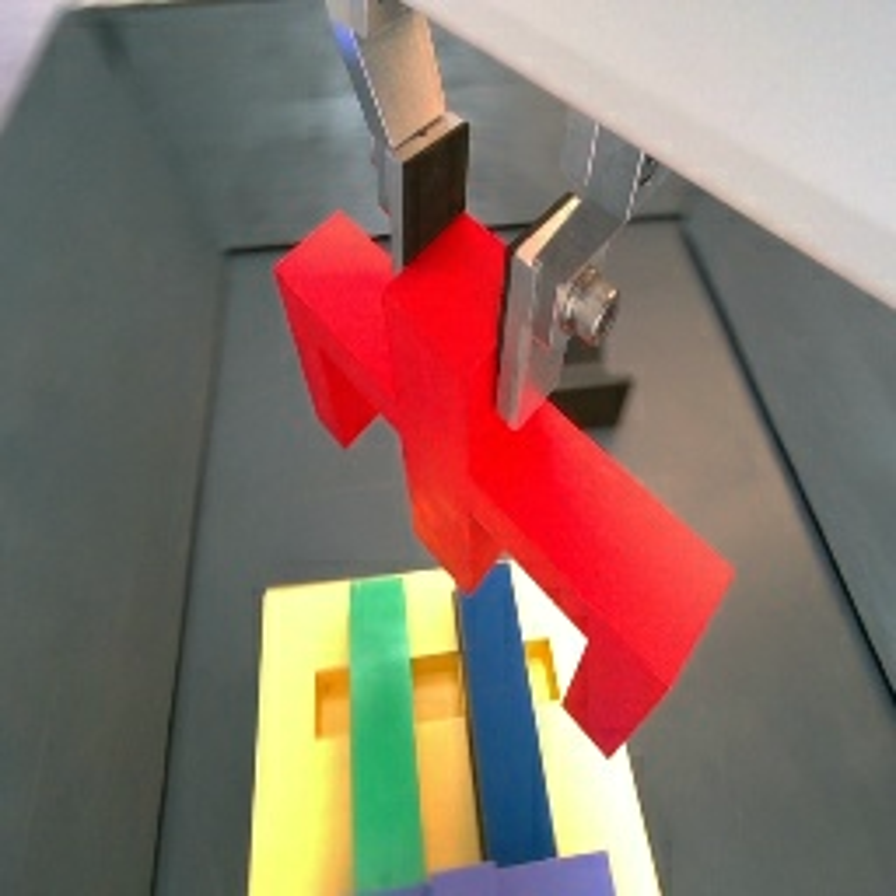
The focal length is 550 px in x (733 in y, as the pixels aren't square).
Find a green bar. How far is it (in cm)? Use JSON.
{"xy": [386, 827], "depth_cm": 29.5}
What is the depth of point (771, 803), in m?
0.376
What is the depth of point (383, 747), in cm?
31.4
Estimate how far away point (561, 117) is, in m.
0.633
